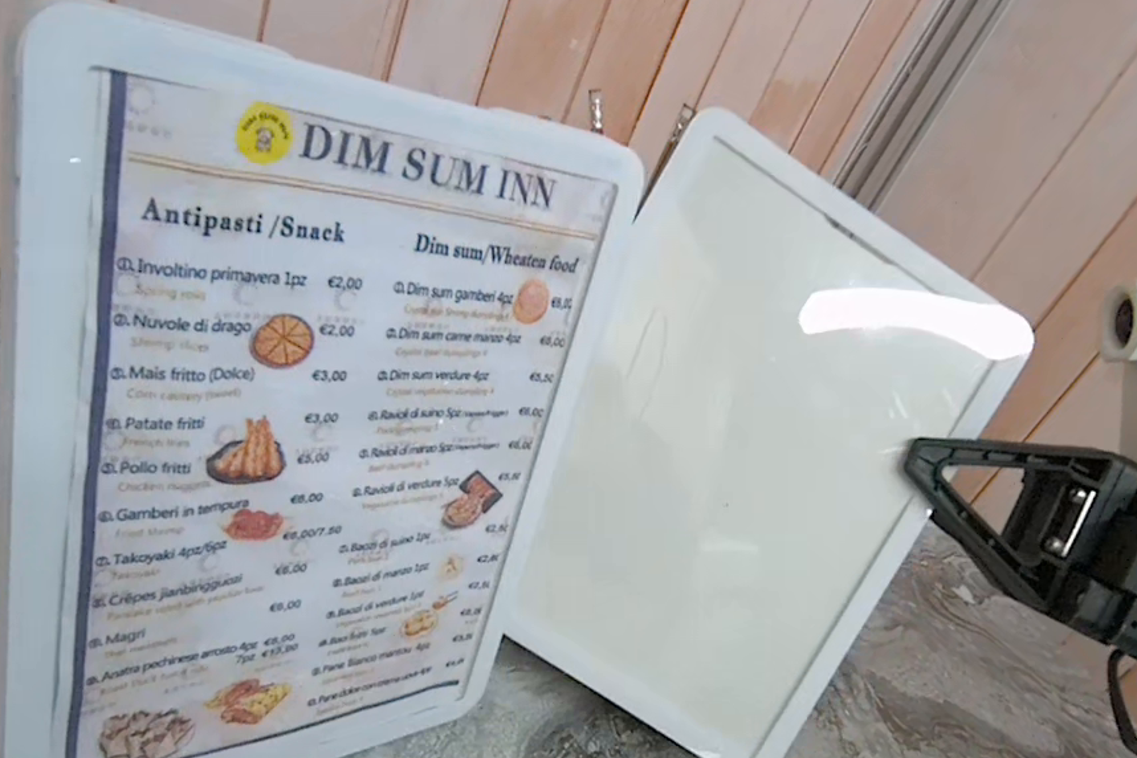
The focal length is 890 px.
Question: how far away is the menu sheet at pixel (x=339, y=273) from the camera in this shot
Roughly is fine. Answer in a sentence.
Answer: Relative to the camera, the menu sheet at pixel (x=339, y=273) sits at a depth of 23cm.

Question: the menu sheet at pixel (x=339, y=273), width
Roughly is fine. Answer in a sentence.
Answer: The span of the menu sheet at pixel (x=339, y=273) from edge to edge is 13cm.

